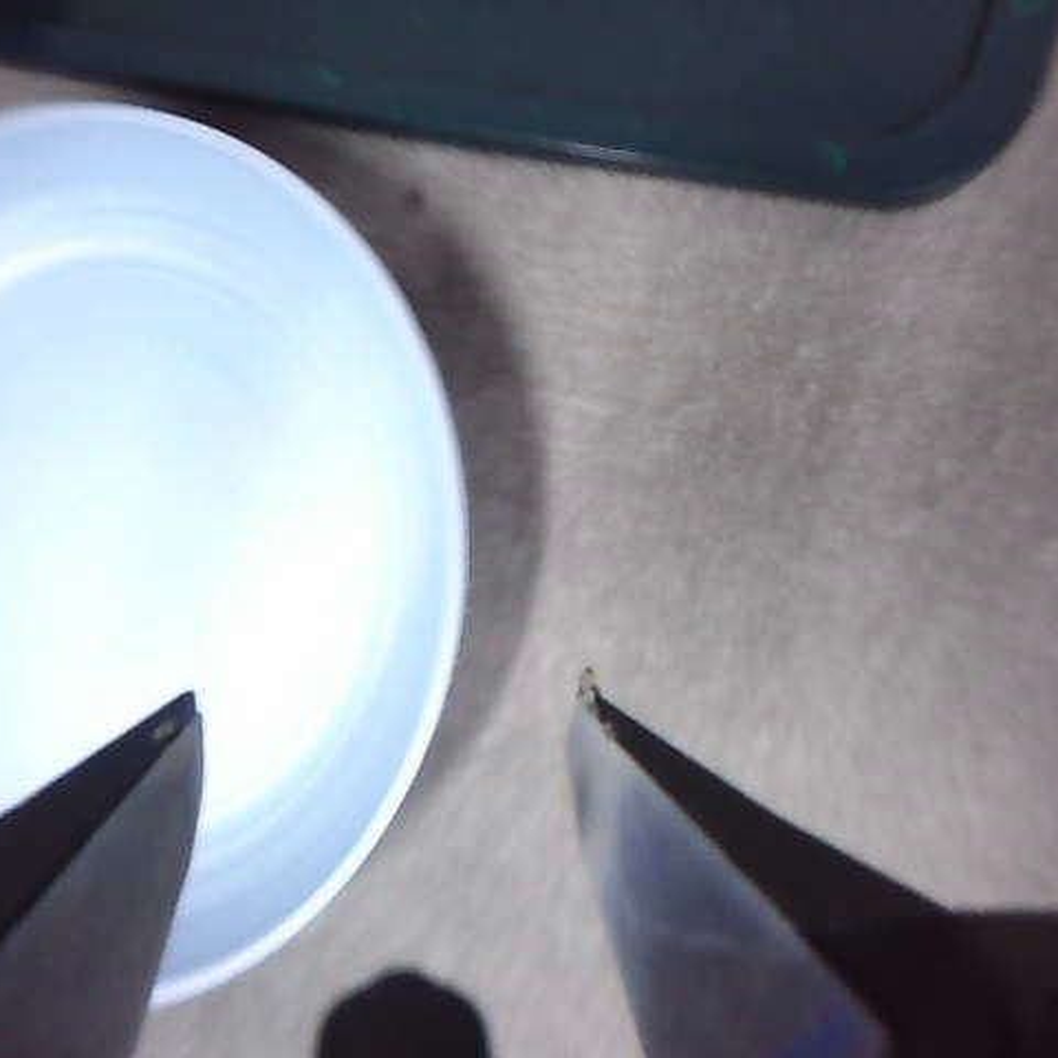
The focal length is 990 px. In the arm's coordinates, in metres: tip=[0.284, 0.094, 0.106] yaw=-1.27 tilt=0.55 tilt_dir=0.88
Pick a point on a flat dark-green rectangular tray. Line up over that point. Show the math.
Flat dark-green rectangular tray: at (547, 78)
Spot straight below the gripper: (528, 699)
Gap right in the picture: about 0.005 m
Gap up in the picture: about 0.132 m
Picture right, in the arm's axes = (cos(yaw), sin(yaw)) = (cos(-1.27), sin(-1.27)) = (0.296, -0.955)
Picture up, in the arm's axes = (-sin(yaw), cos(yaw)) = (0.955, 0.296)
Move = gap right * picture right + gap up * picture up = 0.005 * (0.296, -0.955) + 0.132 * (0.955, 0.296) = (0.128, 0.034) m
Target = tip + move = (0.284, 0.094) + (0.128, 0.034) = (0.412, 0.128) m
Length of the move = sqrt(0.128^2 + 0.034^2) = 0.132 m
Lined up already (within 0.02 m)? 0.132 >= 0.02, so no
